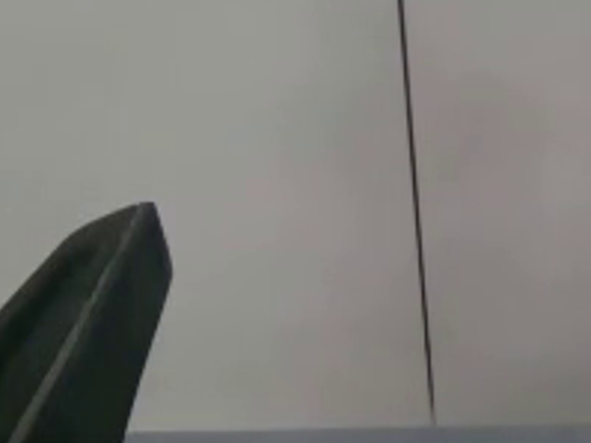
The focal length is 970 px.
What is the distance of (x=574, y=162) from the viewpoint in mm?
562

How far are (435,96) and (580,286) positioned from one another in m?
0.18

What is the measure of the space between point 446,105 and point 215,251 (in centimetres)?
18.6

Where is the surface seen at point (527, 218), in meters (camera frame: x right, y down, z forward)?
(0.146, -0.002, 0.593)

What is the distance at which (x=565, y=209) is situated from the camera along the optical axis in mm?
586

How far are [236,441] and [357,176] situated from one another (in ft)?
1.21

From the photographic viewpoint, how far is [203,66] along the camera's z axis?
550 millimetres

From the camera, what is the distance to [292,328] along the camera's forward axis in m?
0.68

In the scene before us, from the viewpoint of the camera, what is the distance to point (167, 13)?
530 millimetres

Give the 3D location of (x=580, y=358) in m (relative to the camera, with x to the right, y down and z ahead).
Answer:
(0.207, 0.098, 0.674)

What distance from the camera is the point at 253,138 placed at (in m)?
0.58

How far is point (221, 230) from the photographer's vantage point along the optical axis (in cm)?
62.8

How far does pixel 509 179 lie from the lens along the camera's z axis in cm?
57.6

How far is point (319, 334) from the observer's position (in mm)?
682

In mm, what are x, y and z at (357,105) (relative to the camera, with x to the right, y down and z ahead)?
(38, -65, 553)
